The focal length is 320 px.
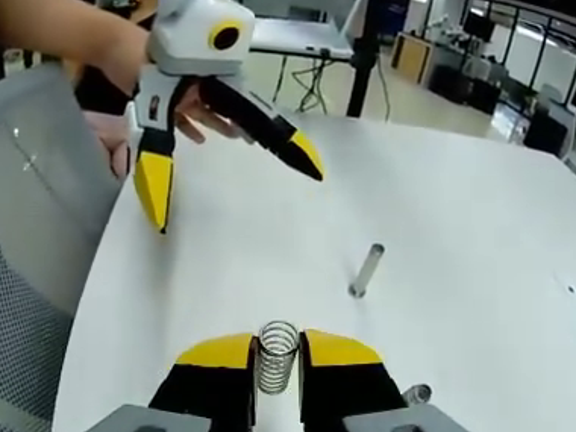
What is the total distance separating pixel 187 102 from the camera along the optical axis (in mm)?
278

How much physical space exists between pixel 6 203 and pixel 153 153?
141 mm

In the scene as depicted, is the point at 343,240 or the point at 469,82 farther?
the point at 469,82

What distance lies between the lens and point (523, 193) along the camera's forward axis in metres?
0.529

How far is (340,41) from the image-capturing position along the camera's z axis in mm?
492

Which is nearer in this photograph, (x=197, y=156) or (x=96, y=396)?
(x=96, y=396)

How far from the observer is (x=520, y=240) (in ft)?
1.308

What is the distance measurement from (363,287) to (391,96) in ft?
12.513

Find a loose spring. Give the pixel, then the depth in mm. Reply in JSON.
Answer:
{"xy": [279, 353], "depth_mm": 119}

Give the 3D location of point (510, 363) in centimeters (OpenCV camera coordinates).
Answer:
(21.7, 14.6, 23.4)

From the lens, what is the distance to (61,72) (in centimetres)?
24.8

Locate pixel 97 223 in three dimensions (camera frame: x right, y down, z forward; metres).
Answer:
(-0.203, 0.011, 0.302)

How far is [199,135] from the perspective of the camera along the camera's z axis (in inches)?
12.44

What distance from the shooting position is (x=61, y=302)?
0.722 ft

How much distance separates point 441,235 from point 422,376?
0.671 ft

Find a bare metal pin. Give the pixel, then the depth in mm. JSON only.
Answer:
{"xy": [366, 270], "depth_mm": 264}

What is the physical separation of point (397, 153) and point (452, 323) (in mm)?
349

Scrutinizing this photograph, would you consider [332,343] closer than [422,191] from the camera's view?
Yes

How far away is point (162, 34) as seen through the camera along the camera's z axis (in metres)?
0.197
